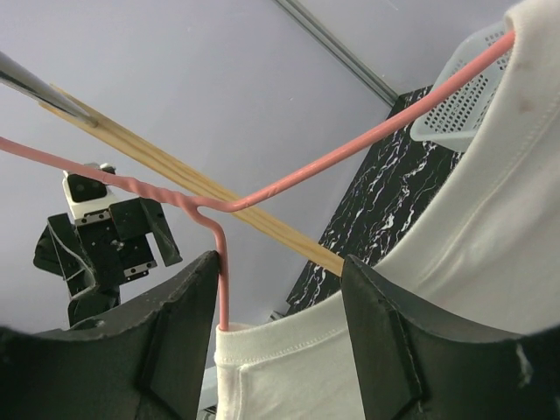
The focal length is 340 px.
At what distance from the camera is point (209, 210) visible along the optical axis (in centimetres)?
89.3

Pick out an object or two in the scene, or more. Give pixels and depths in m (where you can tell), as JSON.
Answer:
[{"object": "hanger", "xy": [289, 179]}, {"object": "t-shirt", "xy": [455, 271], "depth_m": 0.171}]

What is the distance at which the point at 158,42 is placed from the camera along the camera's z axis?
807 mm

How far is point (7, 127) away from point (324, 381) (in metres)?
0.850

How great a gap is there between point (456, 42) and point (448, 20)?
0.210 feet

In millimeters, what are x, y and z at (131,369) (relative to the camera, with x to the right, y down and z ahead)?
(-28, 28, 62)

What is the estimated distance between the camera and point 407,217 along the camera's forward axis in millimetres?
738

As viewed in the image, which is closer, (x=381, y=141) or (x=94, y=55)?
(x=94, y=55)

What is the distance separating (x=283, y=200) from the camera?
96.3 centimetres

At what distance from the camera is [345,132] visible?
1.012 metres

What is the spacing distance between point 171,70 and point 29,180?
406mm

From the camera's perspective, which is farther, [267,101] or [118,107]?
[267,101]

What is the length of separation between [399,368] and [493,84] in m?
0.833

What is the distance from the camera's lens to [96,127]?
13.34 inches

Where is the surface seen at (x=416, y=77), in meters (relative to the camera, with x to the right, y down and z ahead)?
(0.365, -0.375, 0.936)

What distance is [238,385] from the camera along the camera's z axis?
191 millimetres

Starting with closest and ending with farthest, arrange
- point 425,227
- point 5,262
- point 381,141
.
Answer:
point 425,227 → point 5,262 → point 381,141

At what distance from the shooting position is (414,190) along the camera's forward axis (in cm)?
76.4
